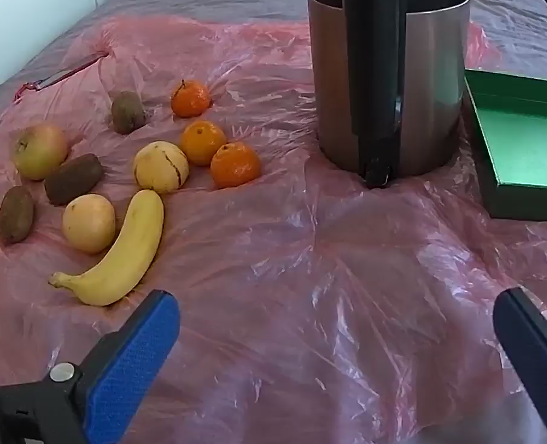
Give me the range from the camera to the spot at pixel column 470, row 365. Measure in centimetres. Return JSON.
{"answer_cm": 16.9}

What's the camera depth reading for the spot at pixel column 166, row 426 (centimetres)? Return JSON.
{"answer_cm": 17.7}

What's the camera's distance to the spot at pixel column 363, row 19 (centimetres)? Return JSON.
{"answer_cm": 16.7}

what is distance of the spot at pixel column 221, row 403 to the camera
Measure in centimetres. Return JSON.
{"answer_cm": 18.5}

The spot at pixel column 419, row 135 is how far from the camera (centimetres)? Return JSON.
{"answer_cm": 28.5}

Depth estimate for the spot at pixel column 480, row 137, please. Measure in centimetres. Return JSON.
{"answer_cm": 27.5}

